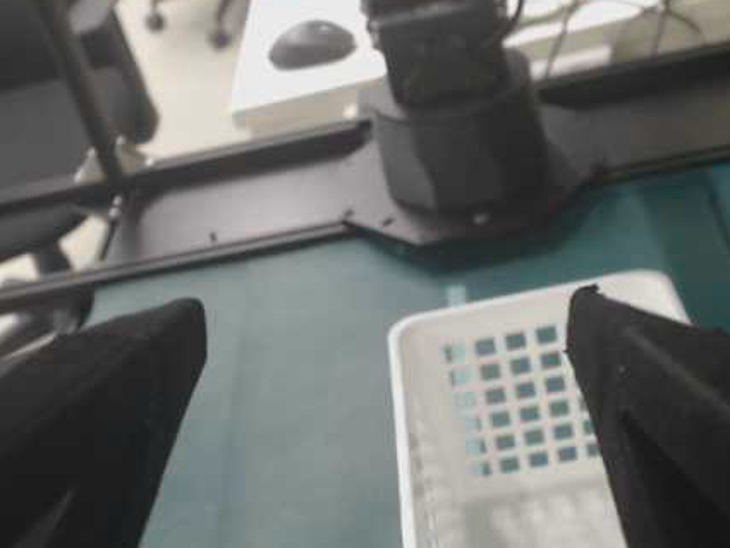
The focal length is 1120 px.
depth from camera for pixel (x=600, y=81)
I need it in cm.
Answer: 91.9 cm
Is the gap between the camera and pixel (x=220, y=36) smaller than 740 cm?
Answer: yes
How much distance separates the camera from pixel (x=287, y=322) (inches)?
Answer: 30.1 in
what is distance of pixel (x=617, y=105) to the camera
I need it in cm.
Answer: 89.9 cm
